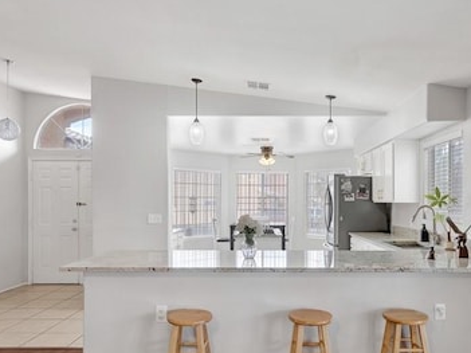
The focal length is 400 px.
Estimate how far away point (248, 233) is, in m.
3.008
